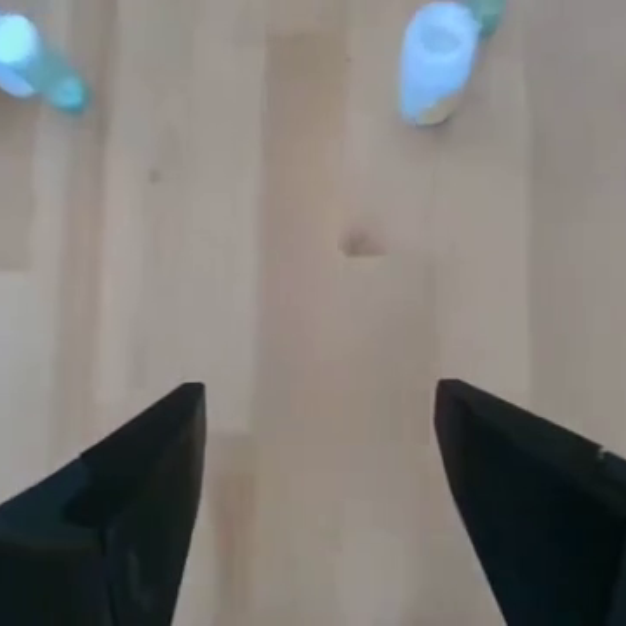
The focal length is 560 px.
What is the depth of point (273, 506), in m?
0.297
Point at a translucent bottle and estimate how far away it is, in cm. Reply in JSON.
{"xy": [19, 49], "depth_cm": 28.1}
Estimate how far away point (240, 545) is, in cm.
29.8
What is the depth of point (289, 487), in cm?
29.6
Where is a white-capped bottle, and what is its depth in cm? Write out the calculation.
Pixel: (444, 26)
Edges: (403, 55), (470, 72)
Size in pixels = √((470 - 403)² + (72 - 55)²) = 69 px
Physical size ≈ 3.1 cm
Distance from the camera = focal length · physical size / size in pixels = 560 · 3.1 / 69 = 25.2 cm
